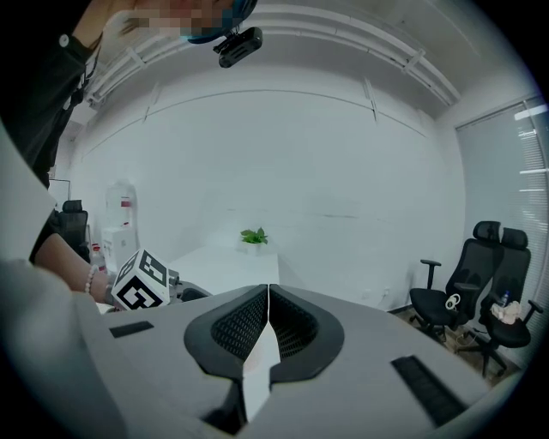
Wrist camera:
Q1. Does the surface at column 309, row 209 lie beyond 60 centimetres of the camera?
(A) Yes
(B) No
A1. A

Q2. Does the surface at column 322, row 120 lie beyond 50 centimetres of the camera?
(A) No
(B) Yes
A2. B

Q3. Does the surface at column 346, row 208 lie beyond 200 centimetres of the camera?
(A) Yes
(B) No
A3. B

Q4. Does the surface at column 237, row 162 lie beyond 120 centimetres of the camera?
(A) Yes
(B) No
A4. B

